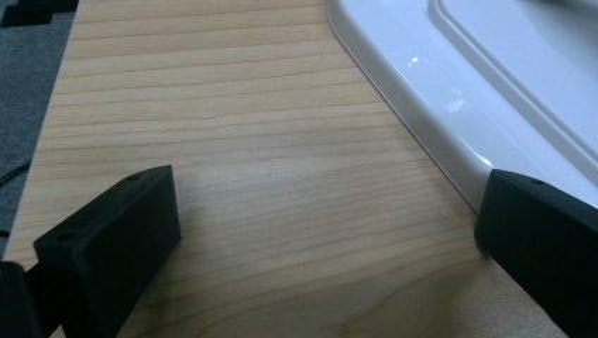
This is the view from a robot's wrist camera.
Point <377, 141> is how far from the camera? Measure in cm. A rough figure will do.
11 centimetres
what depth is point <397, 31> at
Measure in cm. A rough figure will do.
11 centimetres
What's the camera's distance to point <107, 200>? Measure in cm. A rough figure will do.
7 centimetres
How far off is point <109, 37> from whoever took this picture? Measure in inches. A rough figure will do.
5 inches
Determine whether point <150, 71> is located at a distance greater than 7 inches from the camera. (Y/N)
N
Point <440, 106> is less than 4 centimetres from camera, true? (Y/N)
N
